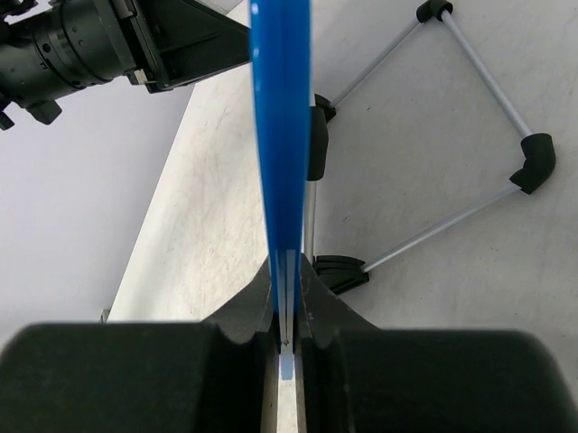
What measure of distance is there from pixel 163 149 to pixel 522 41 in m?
0.740

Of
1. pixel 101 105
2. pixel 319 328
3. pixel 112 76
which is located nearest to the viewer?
pixel 319 328

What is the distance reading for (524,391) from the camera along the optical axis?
2.9 centimetres

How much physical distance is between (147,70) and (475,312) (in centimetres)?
25.4

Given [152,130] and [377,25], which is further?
[152,130]

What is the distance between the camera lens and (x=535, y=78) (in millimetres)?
165

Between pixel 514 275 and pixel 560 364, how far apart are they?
0.036m

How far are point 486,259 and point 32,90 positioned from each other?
1.071 feet

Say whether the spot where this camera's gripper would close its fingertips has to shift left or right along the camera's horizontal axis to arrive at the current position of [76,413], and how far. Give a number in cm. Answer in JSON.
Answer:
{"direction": "left", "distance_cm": 1.6}

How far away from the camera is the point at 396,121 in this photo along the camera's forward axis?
0.757ft

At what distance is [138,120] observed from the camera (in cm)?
75.5

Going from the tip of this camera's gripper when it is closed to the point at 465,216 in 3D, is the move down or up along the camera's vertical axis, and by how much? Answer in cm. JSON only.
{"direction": "up", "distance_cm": 2.0}

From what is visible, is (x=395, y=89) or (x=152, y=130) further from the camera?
(x=152, y=130)

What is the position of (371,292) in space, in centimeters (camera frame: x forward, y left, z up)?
(20.4, -4.7, -4.2)

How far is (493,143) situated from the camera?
6.73 inches

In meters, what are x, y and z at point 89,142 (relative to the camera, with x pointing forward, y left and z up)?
(0.717, 0.411, 0.163)

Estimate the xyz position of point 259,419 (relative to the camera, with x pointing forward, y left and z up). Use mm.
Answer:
(67, 6, -38)

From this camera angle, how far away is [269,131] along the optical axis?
2.27 inches

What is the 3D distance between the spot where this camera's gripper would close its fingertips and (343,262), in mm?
69

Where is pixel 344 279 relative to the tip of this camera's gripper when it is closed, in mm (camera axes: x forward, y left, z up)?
(57, -33, -17)

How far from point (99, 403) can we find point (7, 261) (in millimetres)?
856

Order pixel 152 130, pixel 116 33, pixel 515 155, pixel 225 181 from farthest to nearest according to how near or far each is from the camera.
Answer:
pixel 152 130 > pixel 225 181 > pixel 116 33 > pixel 515 155

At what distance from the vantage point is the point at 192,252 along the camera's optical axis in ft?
1.523

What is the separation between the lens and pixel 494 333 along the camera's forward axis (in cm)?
3.2

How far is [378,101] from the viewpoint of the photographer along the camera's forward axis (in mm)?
250

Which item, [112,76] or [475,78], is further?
[112,76]

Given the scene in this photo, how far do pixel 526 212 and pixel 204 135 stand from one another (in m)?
0.516
